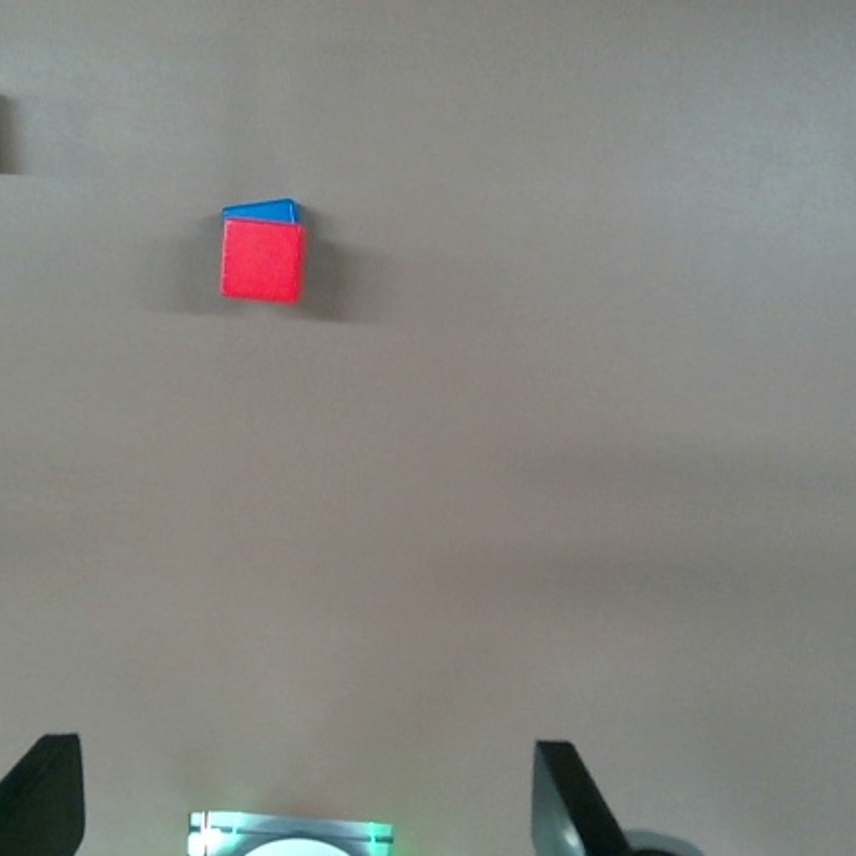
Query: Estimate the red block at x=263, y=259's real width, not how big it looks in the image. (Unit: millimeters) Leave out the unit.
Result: 51
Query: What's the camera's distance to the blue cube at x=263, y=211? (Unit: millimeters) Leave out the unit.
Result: 527
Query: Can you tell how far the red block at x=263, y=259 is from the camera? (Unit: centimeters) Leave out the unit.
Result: 49.4
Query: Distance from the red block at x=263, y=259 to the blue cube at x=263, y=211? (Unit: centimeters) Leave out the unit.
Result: 5.4
